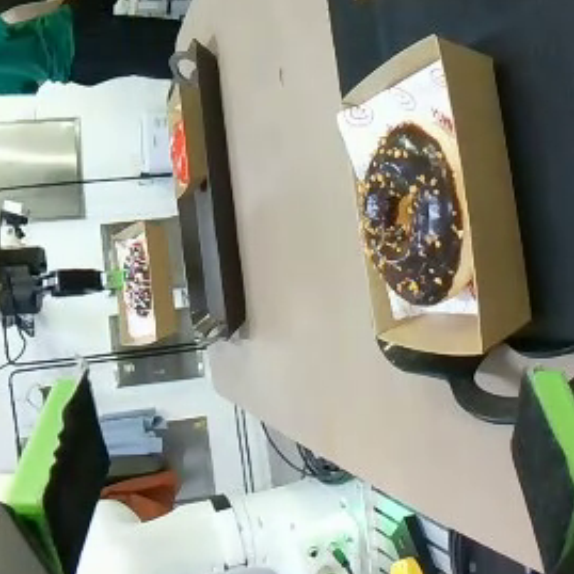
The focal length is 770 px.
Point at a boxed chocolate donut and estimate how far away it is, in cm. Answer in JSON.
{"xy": [423, 135], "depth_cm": 35.9}
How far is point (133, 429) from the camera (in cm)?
406.0
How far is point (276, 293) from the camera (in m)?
0.770
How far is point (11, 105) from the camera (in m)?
4.178
